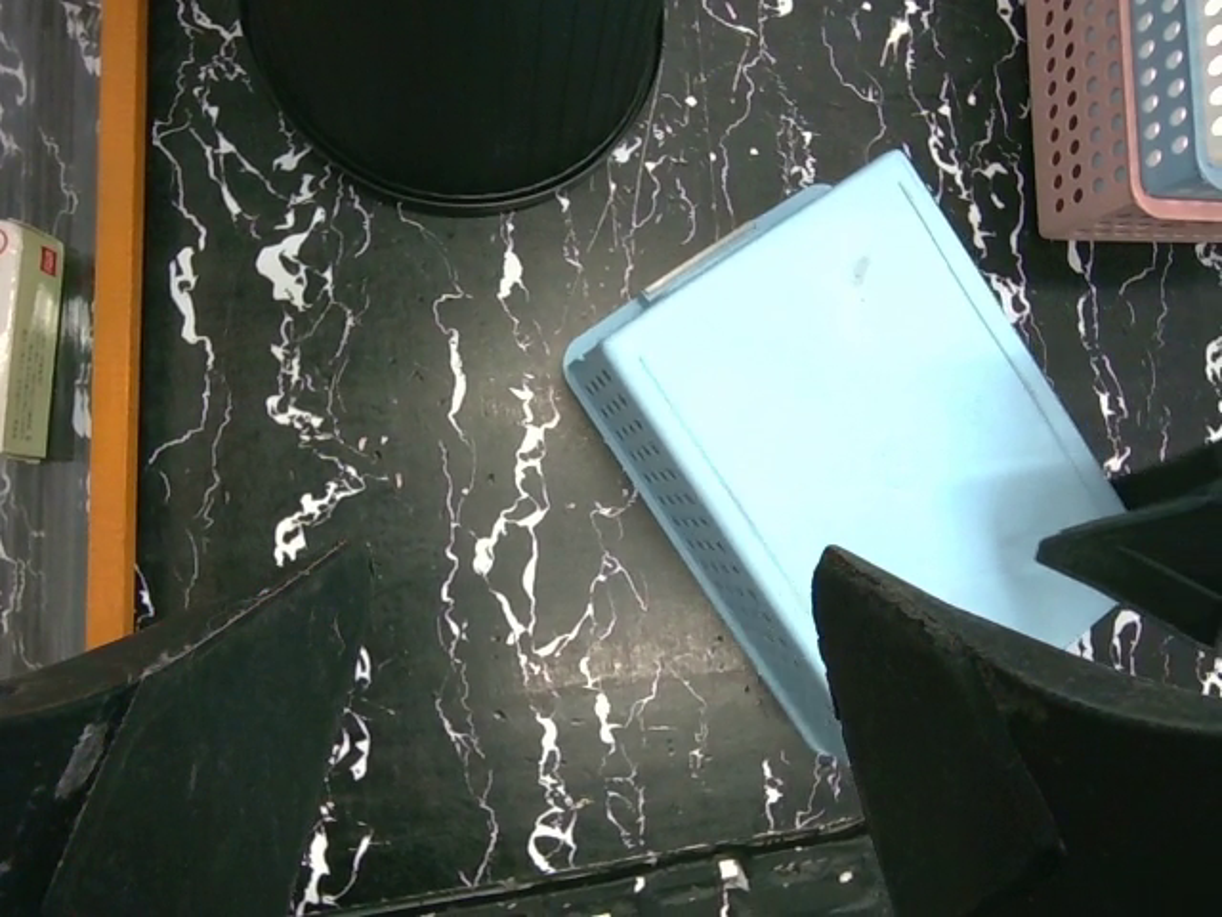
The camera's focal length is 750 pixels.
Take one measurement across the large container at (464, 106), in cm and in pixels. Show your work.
Physical size ≈ 19.4 cm
Edge pixels: (283, 106), (638, 106)
Apparent size = 638 - 283 = 355 px
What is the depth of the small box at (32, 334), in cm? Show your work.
Physical size ≈ 11.2 cm
Edge pixels: (32, 228), (32, 457)
Apparent size = 457 - 228 = 229 px
Depth = focal length * physical size / apparent size = 750 * 11.2 / 229 = 36.7 cm
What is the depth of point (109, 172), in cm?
38.0
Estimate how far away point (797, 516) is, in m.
0.364
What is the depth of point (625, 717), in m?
0.433
